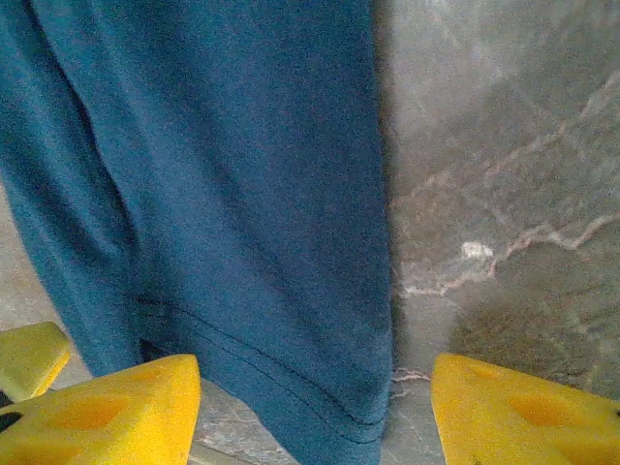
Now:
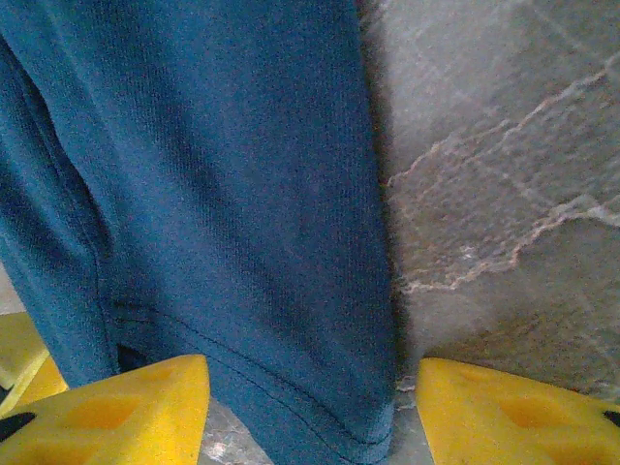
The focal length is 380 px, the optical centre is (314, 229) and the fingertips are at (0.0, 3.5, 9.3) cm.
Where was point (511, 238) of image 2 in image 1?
[489, 255]
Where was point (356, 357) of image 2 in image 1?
[360, 349]
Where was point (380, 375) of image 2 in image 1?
[377, 366]
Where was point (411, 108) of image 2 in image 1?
[413, 146]
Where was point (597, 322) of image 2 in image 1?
[554, 323]
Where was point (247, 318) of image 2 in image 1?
[259, 314]
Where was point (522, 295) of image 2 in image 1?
[497, 301]
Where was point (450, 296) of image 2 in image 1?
[439, 300]
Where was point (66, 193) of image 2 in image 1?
[102, 199]
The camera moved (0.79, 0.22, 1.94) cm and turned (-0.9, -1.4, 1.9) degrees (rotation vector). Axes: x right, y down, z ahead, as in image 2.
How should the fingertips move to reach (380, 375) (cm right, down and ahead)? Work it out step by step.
In image 1: (377, 366)
Lens distortion: small
Without the rotation = (377, 366) rotated by (0.9, 1.4, -1.9) degrees = (391, 358)
Disparity in y = 358 - 375 = -17 px
Pixels from centre = 358 - 229 = 129 px
Depth = (focal length * move down - pixels from centre * move ahead) / disparity = (380 * 0.22 - 129 * 1.94) / (-17) = (83.6 - 250.26) / (-17) = -166.66 / (-17) = 9.8 cm
Right of the camera = (x - centre x) * depth / focal length = (380 - 314) * 9.8 / 380 = 1.7 cm
Down from the camera = (y - centre y) * depth / focal length = (375 - 229) * 9.8 / 380 = 3.8 cm
From the fingertips = (right, down, depth) - fingertips = (1.7, 3.8, 9.8) - (0.0, 3.5, 9.3) = (1.7, 0.3, 0.5) cm
Between the fingers? yes
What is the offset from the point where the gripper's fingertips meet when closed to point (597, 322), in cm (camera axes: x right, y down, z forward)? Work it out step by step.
In image 1: (554, 323)
Lens distortion: small
Without the rotation = (554, 323) rotated by (0.9, 1.4, -1.9) degrees = (569, 310)
Disparity in x = 569 - 597 = -28 px
Pixels from centre = 569 - 314 = 255 px
Depth = (focal length * move right - pixels from centre * move ahead) / disparity = (380 * 0.79 - 255 * 1.94) / (-28) = (300.2 - 494.7) / (-28) = -194.5 / (-28) = 6.9 cm
Right of the camera = (x - centre x) * depth / focal length = (597 - 314) * 6.9 / 380 = 5.1 cm
Down from the camera = (y - centre y) * depth / focal length = (322 - 229) * 6.9 / 380 = 1.7 cm
From the fingertips = (right, down, depth) - fingertips = (5.1, 1.7, 6.9) - (0.0, 3.5, 9.3) = (5.1, -1.8, -2.4) cm
Between the fingers? no
